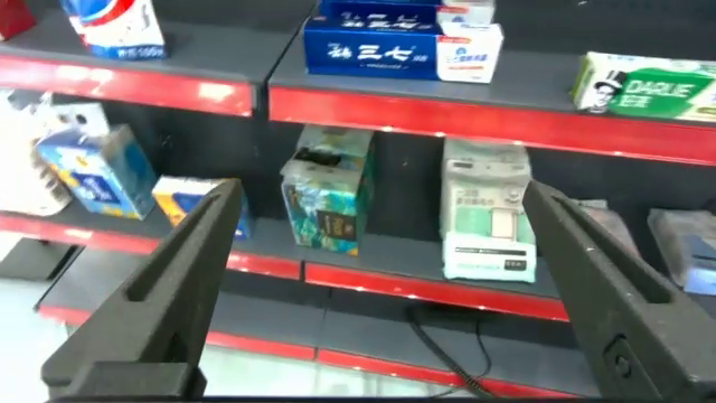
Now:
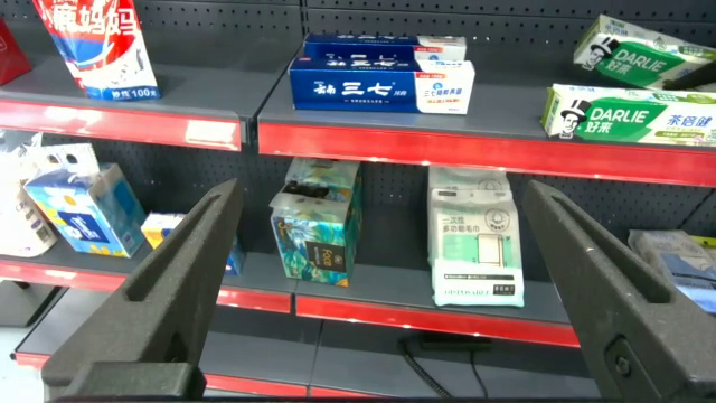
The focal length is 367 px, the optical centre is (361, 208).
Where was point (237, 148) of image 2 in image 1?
[248, 113]
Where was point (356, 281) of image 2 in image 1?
[366, 251]
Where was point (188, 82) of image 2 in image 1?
[197, 41]
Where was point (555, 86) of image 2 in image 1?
[590, 55]
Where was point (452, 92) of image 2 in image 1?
[476, 58]
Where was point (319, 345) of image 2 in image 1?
[327, 309]
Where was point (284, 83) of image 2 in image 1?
[297, 44]
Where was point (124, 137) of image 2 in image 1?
[132, 98]
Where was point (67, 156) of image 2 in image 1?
[77, 116]
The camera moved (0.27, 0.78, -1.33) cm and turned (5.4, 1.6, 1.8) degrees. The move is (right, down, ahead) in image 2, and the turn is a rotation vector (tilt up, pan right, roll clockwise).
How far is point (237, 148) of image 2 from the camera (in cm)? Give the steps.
Same point in image 1: (248, 113)
Lens distortion: small
With the camera's turn undone = (248, 113) rotated by (-5.4, -1.6, -1.8) degrees = (237, 152)
Disparity in y = 152 − 148 = 4 px, too small to triangulate
Depth by eye ≈ 47.7 cm
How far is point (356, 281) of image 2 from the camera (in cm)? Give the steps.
Same point in image 1: (366, 251)
Lens distortion: small
With the camera's turn undone = (366, 251) rotated by (-5.4, -1.6, -1.8) degrees = (358, 287)
Disparity in y = 287 − 281 = 6 px, too small to triangulate
Depth by eye ≈ 75.2 cm
